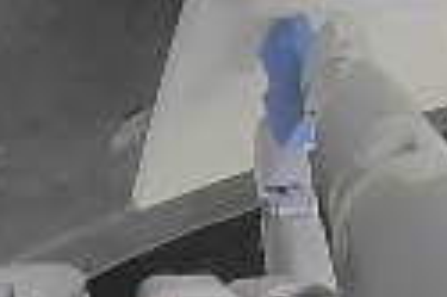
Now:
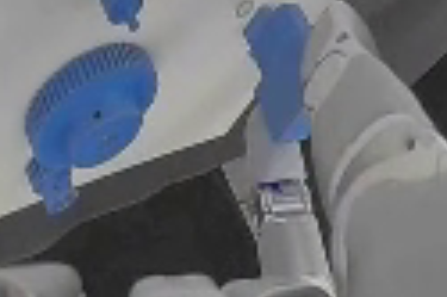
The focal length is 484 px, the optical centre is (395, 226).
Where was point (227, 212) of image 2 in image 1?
out of view
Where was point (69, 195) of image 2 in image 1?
out of view
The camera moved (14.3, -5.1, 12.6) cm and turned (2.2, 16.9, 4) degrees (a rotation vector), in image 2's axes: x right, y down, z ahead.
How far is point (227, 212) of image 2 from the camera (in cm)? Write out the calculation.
In image 1: out of view, so can't triangulate
Depth ≈ 83.8 cm
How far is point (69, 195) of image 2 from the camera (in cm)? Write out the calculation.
In image 1: out of view, so can't triangulate
Depth ≈ 20.2 cm
